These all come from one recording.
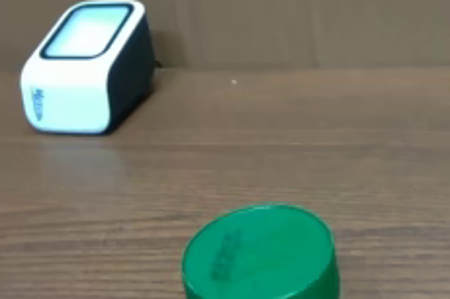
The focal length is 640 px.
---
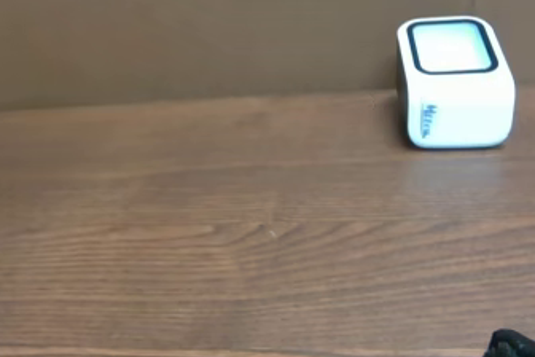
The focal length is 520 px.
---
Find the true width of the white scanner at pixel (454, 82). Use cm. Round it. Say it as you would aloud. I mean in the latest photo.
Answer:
nine centimetres
